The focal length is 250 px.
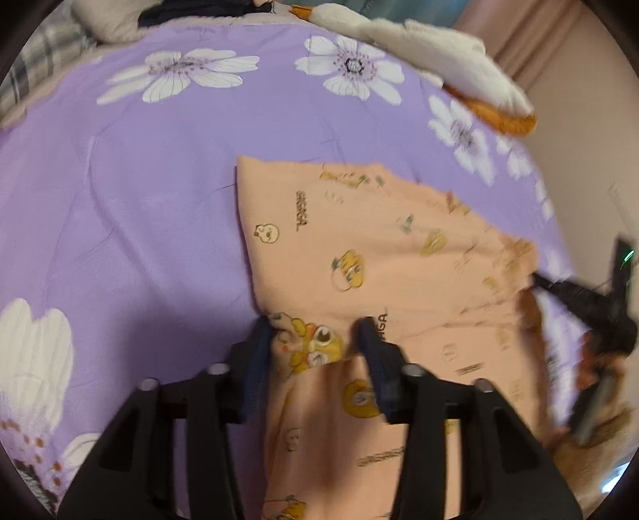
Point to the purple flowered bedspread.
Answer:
[140, 180]

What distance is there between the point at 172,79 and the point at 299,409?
1.240 ft

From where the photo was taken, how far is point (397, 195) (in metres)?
0.216

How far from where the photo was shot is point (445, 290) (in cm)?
17.6

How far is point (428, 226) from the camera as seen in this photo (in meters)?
0.199

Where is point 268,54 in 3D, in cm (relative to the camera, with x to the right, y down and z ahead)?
(-9.7, -38.3, 32.7)

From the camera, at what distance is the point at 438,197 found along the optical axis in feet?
0.839

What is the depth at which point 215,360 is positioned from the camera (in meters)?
0.105

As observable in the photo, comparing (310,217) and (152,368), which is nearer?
(152,368)

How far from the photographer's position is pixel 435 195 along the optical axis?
0.255 meters

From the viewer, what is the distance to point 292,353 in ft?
0.363

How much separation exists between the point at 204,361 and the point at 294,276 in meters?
0.063

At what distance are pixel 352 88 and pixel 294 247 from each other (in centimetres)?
37.5

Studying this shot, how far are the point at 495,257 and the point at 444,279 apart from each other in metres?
0.121

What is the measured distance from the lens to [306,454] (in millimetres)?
90

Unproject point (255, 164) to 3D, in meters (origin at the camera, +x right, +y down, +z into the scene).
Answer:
(-0.045, -0.068, 0.159)

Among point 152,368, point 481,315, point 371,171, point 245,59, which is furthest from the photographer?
point 245,59

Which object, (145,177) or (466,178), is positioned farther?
(466,178)

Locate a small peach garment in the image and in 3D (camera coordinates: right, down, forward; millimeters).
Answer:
[372, 248], at (34, -8, 157)
